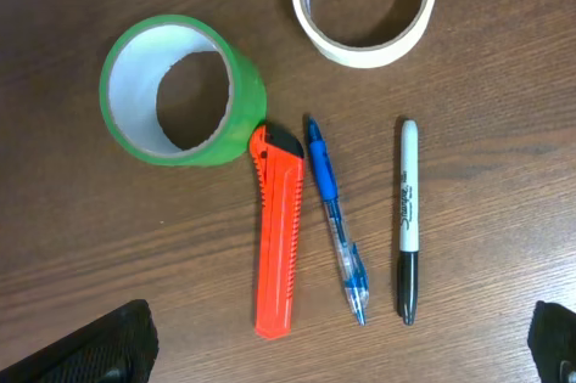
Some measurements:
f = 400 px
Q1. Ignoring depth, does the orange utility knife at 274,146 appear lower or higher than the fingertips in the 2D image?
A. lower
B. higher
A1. B

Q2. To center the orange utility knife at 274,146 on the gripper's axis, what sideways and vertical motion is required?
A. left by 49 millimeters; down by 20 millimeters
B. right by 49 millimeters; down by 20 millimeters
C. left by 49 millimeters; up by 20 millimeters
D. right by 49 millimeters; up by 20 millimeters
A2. A

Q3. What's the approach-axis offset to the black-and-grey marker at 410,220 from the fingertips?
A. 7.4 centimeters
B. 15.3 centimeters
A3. B

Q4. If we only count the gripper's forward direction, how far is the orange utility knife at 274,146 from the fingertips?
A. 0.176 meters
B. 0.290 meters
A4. A

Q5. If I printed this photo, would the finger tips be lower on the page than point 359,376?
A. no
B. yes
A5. A

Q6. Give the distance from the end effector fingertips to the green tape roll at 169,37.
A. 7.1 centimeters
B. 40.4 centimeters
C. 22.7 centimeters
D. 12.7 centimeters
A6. C

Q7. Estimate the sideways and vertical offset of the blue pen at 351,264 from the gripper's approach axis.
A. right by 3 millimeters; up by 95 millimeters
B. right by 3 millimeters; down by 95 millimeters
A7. B

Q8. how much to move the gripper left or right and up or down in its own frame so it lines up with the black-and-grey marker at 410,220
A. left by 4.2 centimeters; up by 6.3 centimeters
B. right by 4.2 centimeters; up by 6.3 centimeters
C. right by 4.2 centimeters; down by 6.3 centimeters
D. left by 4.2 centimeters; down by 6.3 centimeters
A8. C

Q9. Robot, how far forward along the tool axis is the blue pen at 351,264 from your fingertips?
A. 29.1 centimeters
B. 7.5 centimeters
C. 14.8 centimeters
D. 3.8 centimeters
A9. C

